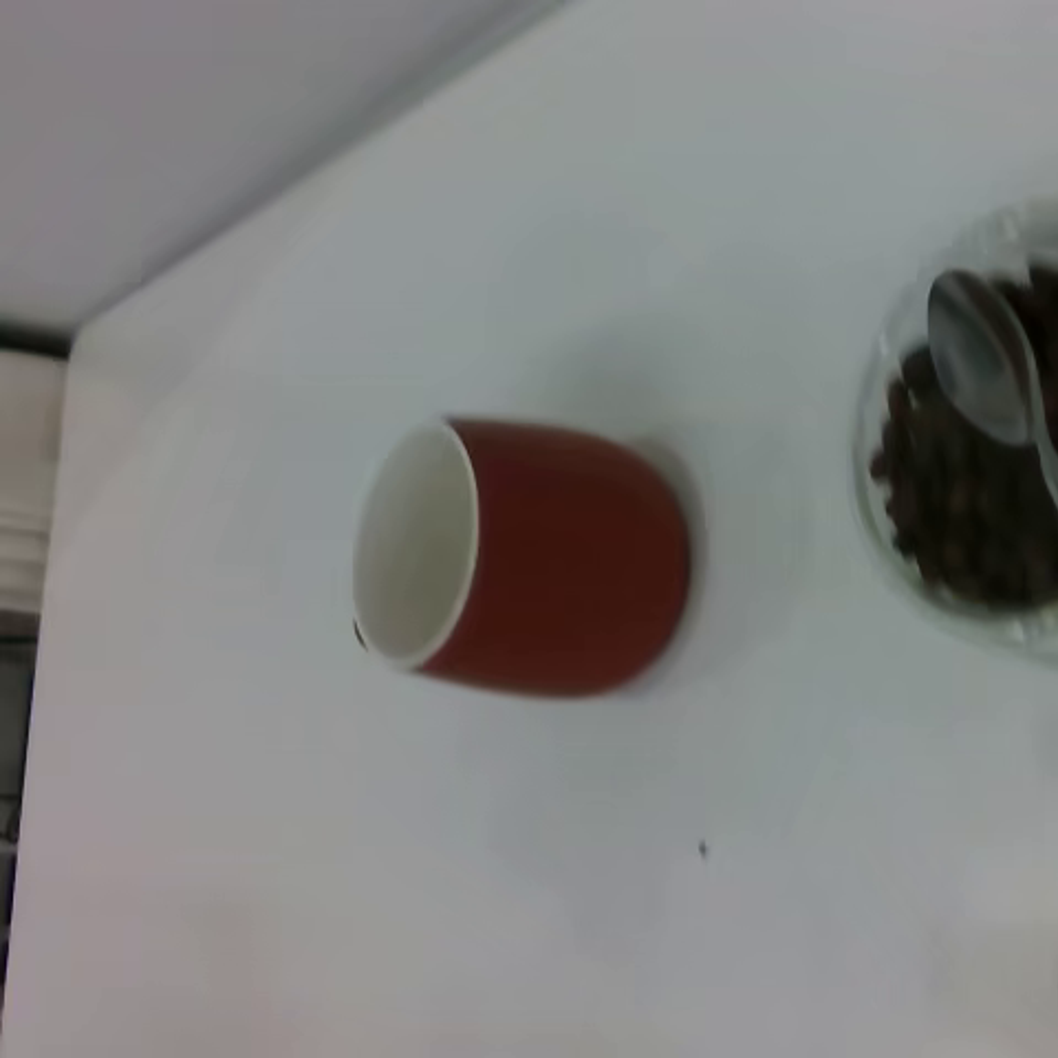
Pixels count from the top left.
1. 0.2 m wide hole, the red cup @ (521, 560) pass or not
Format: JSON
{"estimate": true}
